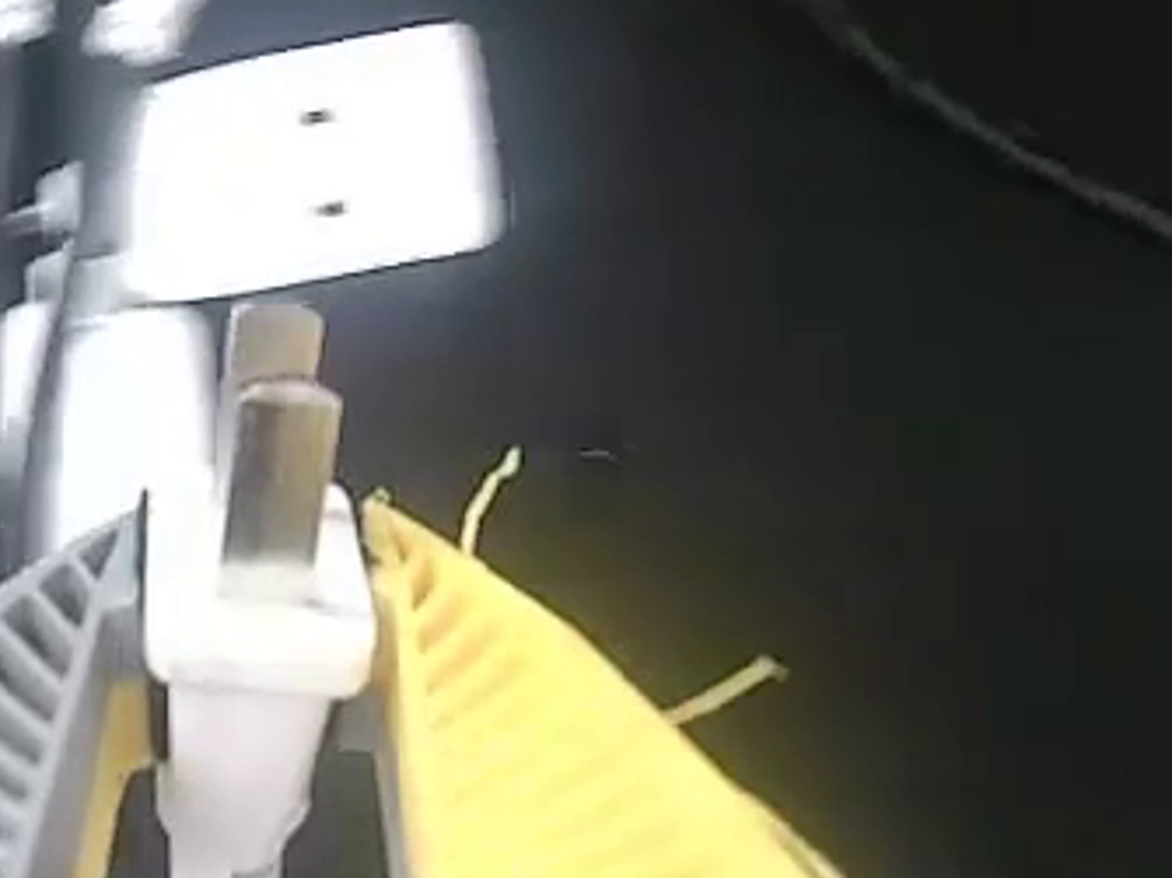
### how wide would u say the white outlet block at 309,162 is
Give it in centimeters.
3.1 cm

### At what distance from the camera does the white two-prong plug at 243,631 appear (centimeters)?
11.5 cm

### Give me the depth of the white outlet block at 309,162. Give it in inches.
8.4 in

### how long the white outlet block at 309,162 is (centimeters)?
5.2 cm

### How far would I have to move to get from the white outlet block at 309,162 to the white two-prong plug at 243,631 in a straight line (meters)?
0.107 m

